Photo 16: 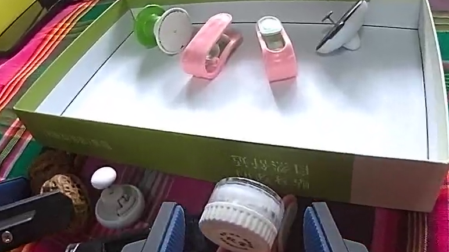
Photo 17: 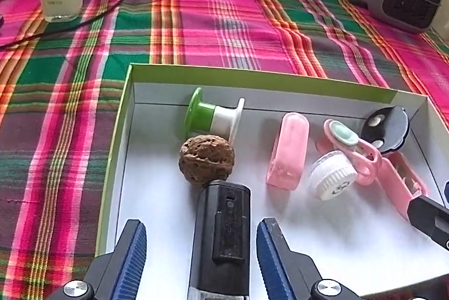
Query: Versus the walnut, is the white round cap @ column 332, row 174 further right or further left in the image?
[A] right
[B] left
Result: A
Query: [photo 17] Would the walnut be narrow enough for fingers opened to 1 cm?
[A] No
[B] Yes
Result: A
